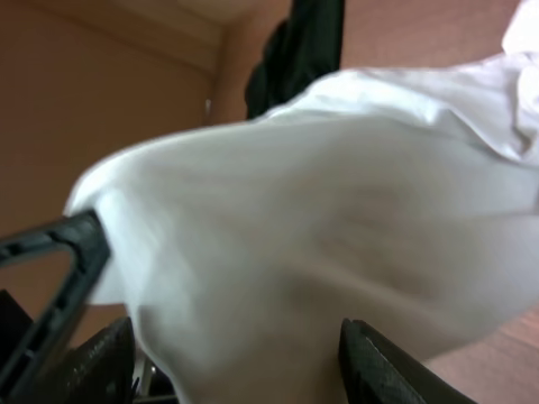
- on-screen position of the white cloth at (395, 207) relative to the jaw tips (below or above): above
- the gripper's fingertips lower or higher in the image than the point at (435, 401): higher
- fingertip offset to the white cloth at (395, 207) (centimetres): 5.7 right, 1.2 up, 5.3 forward
